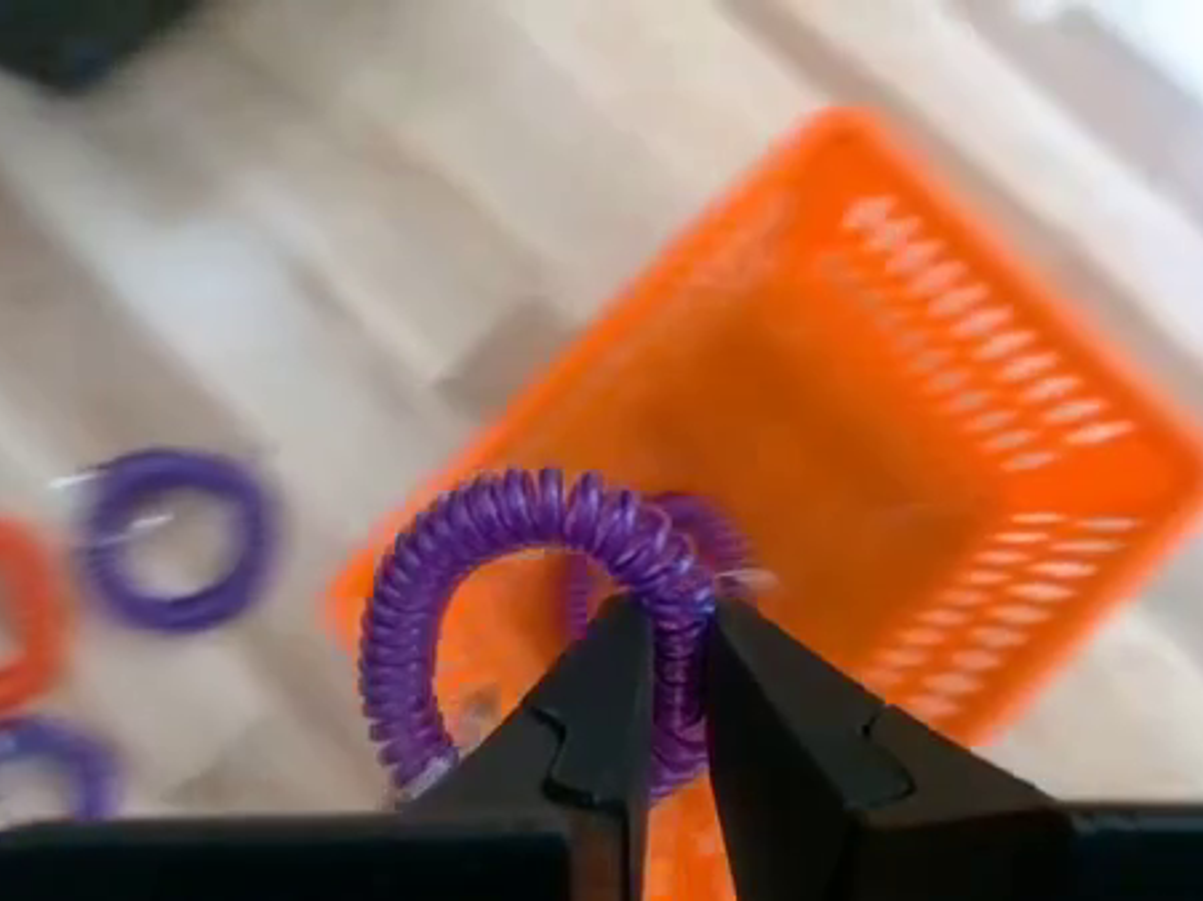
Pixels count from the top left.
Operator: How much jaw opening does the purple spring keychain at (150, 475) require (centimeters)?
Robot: My estimate is 5.4 cm.
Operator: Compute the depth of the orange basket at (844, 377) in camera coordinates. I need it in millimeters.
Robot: 232 mm or so.
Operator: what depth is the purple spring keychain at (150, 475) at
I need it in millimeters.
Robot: Somewhere near 234 mm.
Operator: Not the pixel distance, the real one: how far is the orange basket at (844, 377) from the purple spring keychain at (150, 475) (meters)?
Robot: Around 0.190 m.
